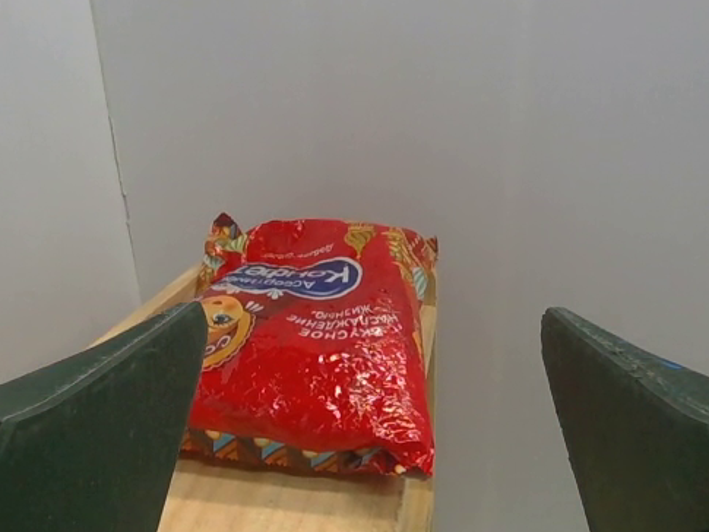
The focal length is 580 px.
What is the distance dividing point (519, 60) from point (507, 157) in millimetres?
83

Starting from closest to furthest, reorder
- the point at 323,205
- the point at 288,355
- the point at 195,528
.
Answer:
1. the point at 195,528
2. the point at 288,355
3. the point at 323,205

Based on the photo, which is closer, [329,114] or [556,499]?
[329,114]

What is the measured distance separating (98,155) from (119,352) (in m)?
0.486

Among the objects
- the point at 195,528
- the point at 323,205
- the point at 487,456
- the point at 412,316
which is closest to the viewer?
the point at 195,528

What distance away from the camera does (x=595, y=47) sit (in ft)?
1.526

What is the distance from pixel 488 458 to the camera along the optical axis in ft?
2.085

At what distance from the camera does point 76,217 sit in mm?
513

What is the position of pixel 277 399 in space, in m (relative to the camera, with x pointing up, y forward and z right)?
(-0.071, 0.307, -0.041)

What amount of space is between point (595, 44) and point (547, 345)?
1.345 ft

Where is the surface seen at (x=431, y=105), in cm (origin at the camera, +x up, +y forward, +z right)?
(14.2, 50.3, 6.9)

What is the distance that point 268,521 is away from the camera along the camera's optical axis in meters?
0.289

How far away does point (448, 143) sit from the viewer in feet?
1.687

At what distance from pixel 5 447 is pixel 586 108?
50.5cm

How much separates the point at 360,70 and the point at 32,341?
35.2 cm

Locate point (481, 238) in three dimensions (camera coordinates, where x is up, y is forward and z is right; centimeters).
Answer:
(2.6, 54.3, 12.2)

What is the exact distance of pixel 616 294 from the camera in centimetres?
54.3

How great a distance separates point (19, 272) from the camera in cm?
45.0

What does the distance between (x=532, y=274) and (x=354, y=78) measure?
0.818 feet

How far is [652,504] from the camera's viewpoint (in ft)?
0.294

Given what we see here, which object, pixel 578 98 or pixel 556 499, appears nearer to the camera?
pixel 578 98

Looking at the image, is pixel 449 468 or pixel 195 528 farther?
pixel 449 468

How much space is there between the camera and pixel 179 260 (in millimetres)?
595
